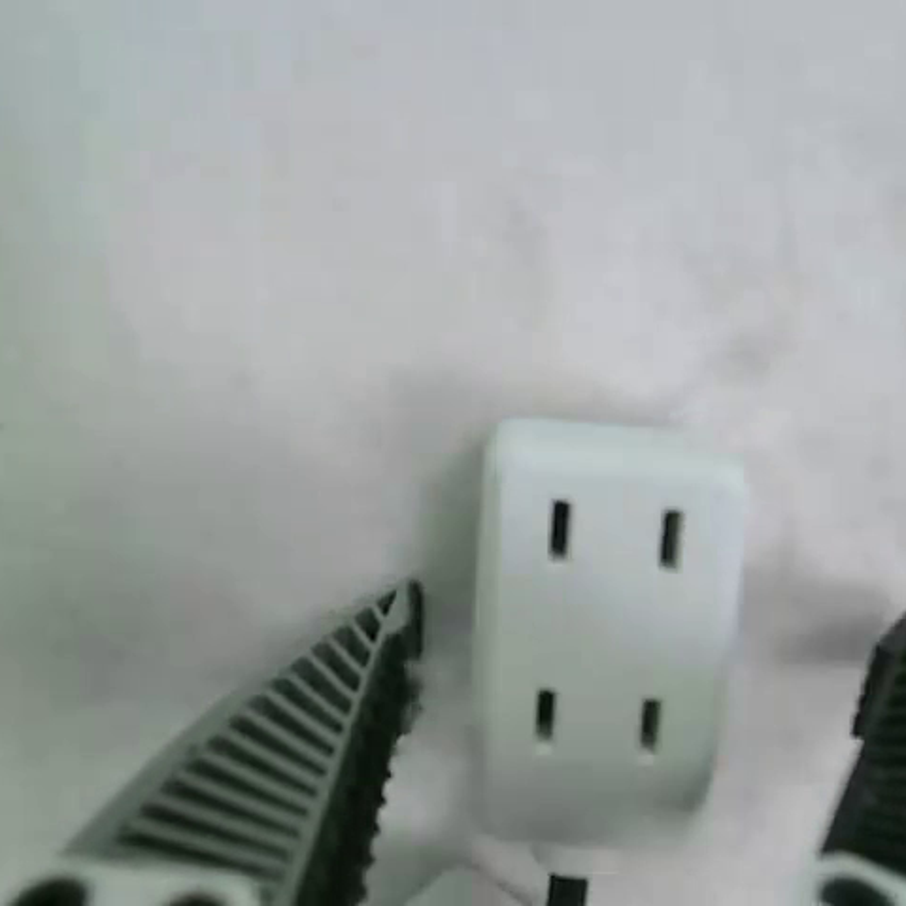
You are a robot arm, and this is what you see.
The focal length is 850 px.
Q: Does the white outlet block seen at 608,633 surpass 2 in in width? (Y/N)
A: N
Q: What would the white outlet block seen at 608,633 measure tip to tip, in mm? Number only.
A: 60
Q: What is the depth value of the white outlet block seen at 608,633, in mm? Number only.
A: 114
